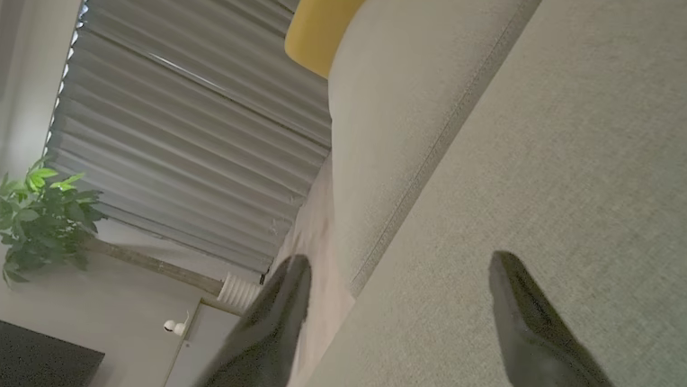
From the lens, the point at (x=272, y=23) is about 3.47 m away.
The range from the camera to the point at (x=41, y=154) is 3.77 m.
Relative to the camera, the point at (x=671, y=9) sits at a depth of 0.20 m.
